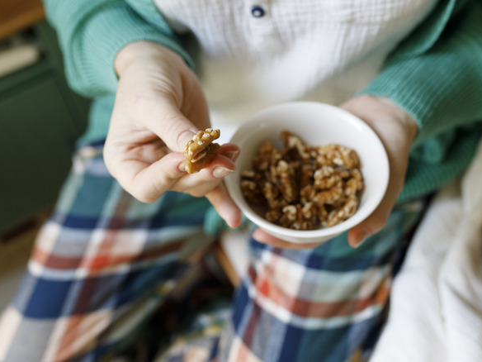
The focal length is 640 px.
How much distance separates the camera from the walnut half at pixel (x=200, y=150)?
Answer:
39.6 cm
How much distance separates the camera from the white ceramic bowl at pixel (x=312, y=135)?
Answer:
51.9 cm
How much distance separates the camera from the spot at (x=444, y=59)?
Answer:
55.0 cm
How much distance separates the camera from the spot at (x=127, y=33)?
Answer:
53.6 cm
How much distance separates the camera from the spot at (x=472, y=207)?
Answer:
58.0 cm
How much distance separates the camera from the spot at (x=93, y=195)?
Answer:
65.2 cm
